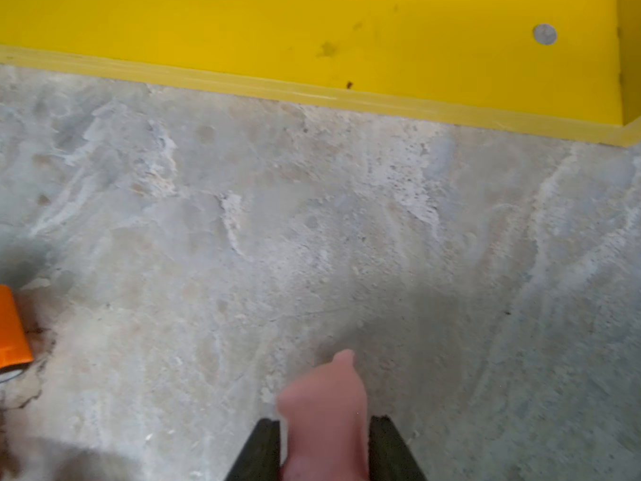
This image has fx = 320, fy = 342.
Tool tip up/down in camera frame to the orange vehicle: up
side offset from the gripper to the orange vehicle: left by 4.0 inches
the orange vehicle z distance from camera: 4.1 inches
